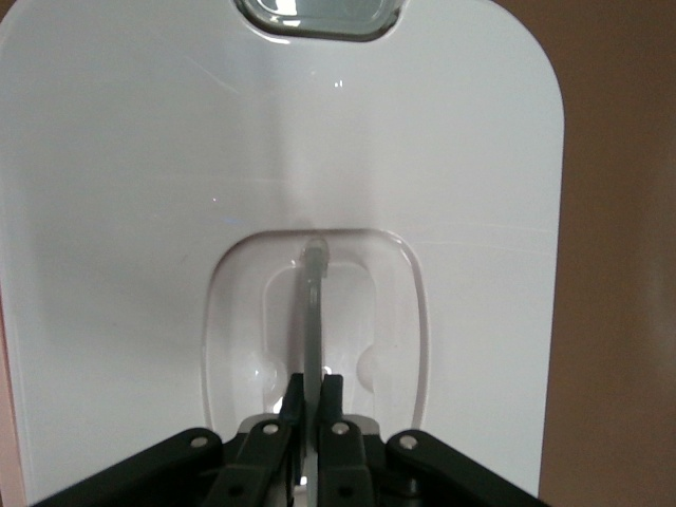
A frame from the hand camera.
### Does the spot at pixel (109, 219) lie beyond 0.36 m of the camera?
nope

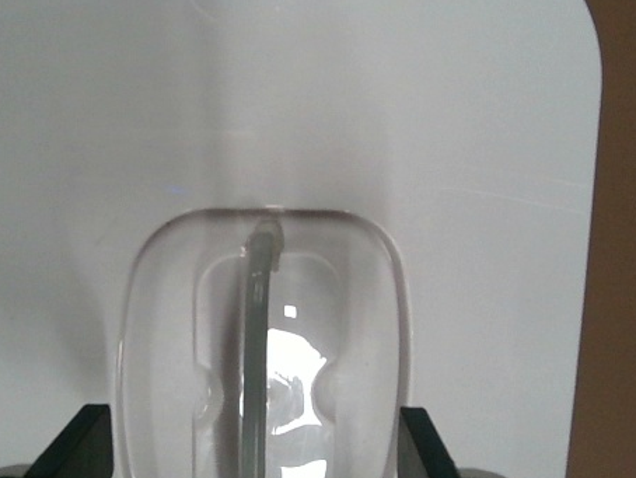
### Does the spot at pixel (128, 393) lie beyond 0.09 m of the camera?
yep

